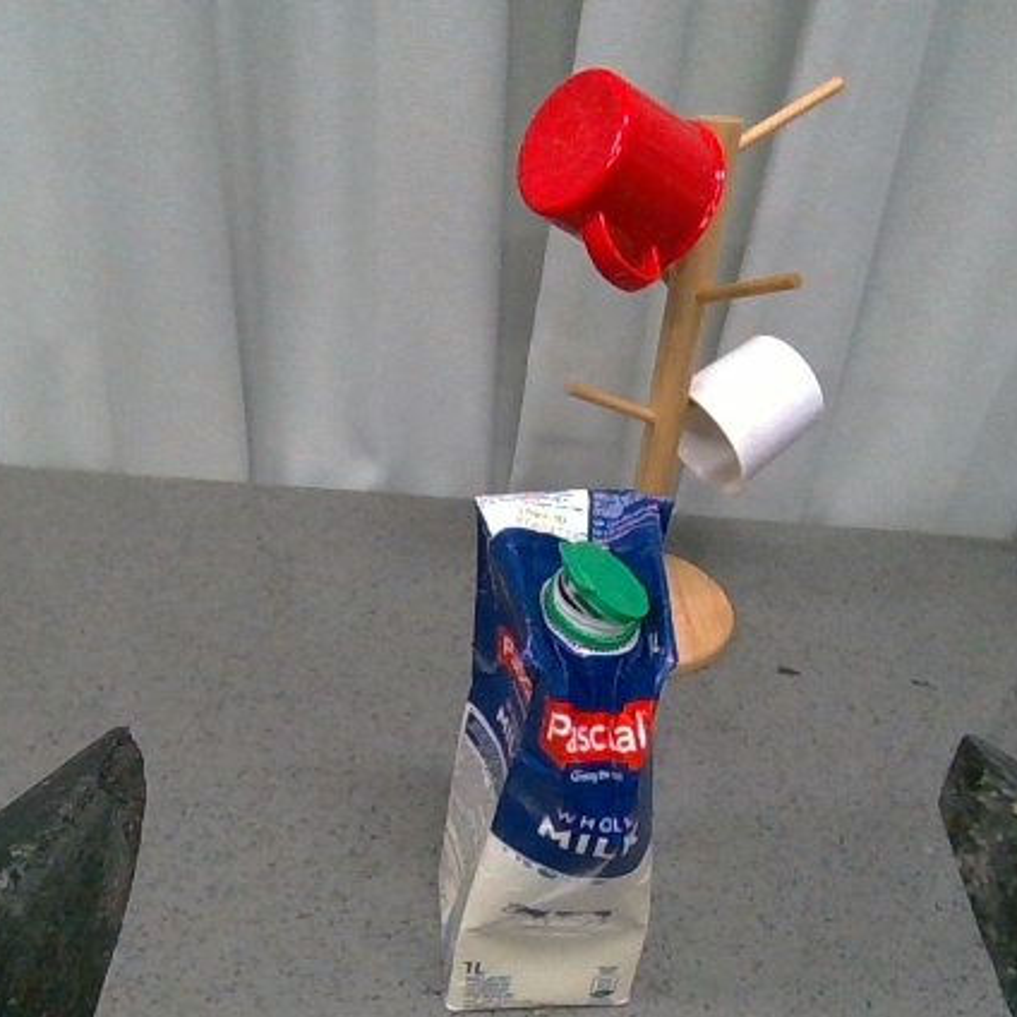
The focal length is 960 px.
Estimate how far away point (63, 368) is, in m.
0.691
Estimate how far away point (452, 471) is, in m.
0.716
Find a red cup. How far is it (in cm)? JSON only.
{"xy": [617, 169], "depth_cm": 40.2}
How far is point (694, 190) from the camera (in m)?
0.425
